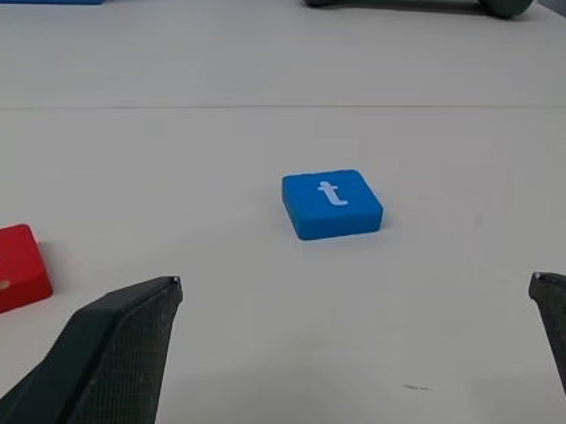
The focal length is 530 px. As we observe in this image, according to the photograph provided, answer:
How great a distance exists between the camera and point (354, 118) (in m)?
0.291

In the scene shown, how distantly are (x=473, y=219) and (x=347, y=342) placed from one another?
8.9cm

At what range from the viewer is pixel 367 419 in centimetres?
12.8

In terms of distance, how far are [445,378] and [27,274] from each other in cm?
12.8

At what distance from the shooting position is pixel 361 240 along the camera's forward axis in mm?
196

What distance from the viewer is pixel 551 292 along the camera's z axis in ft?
0.307

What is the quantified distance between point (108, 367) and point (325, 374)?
0.082 metres

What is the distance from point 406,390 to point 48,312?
0.357ft

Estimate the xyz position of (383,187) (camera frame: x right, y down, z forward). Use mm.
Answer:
(44, -11, 228)

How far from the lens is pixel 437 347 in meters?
0.148

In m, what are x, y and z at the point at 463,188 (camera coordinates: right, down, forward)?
(0.079, -0.010, 0.228)

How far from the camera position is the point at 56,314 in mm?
161

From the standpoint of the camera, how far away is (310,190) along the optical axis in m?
0.209

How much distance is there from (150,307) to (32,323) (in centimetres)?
9.1

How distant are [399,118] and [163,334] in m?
0.230

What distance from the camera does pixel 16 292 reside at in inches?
6.36

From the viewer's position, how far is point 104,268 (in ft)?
0.585

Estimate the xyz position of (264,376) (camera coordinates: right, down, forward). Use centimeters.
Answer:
(-0.5, 4.3, 13.5)
